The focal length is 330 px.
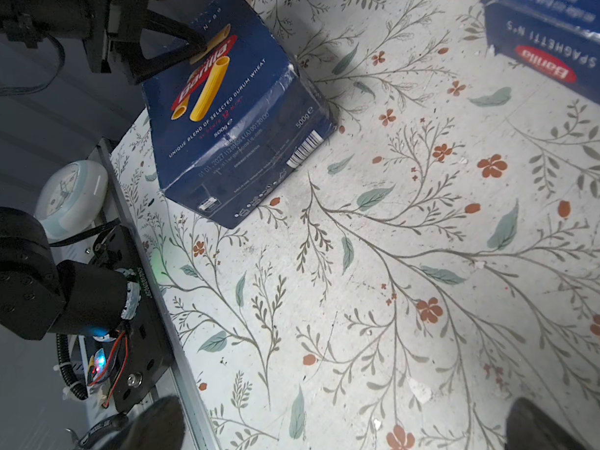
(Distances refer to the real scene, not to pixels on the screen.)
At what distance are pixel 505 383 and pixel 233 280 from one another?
220 mm

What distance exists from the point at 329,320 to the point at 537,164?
0.166 m

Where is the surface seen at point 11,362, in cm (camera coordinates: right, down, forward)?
(-36.8, 16.8, 48.5)

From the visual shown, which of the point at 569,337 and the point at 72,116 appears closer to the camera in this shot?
the point at 569,337

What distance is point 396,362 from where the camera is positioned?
0.197 m

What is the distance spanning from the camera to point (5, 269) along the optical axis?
0.265 meters

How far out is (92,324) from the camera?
0.335m

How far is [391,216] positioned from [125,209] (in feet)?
1.174

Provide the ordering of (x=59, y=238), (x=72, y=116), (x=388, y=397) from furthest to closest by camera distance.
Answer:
(x=72, y=116), (x=59, y=238), (x=388, y=397)

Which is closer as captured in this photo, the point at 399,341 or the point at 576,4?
the point at 576,4

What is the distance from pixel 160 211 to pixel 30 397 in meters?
0.253

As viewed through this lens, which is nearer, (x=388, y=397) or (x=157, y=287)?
(x=388, y=397)

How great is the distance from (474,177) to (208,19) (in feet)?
0.899

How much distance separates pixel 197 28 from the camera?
32.8 cm

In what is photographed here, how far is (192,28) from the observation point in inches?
13.12

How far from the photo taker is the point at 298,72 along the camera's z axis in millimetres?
242

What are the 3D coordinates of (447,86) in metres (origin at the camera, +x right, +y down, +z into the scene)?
(0.113, -0.098, 0.239)

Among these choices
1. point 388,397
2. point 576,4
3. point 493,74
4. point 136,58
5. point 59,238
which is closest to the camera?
point 576,4

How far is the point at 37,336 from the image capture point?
0.302 m

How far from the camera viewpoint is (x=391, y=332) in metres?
0.205

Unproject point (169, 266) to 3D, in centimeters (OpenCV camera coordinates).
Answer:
(-12.9, 4.0, 36.1)

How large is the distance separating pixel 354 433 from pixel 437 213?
0.462 ft

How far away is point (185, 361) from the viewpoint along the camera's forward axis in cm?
30.4
